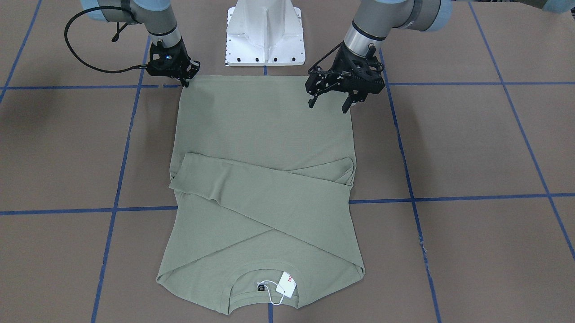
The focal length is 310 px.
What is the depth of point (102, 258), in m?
0.759
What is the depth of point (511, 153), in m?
0.932
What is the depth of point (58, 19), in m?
1.077
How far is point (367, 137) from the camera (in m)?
0.935
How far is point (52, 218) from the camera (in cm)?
79.7
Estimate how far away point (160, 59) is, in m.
0.794
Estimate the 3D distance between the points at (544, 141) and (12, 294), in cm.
150.2
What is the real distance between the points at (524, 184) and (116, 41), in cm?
134.9
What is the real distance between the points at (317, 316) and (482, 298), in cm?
40.8
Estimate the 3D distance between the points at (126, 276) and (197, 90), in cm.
56.1
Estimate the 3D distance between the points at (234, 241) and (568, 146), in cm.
104.9
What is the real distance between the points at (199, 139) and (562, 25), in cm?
141.6
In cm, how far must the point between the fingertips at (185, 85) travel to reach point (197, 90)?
4.2
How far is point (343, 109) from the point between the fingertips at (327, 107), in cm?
4.4
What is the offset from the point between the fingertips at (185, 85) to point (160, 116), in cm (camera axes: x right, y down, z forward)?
-6.1, 10.5, -4.6
